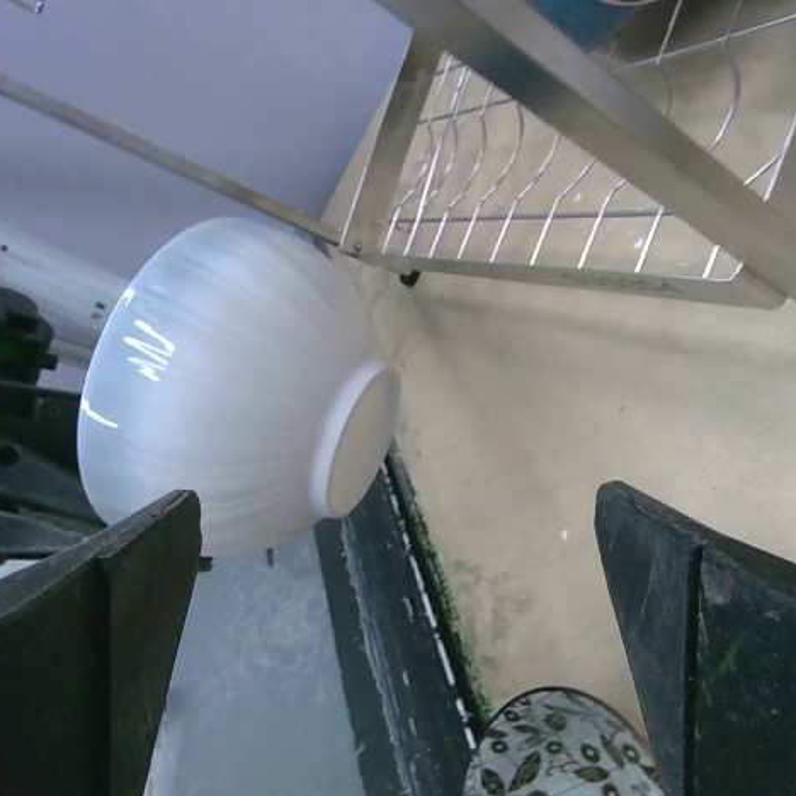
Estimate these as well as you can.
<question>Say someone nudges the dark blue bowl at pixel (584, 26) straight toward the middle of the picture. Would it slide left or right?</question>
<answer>left</answer>
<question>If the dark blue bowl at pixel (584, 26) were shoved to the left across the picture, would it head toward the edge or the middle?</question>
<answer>the middle</answer>
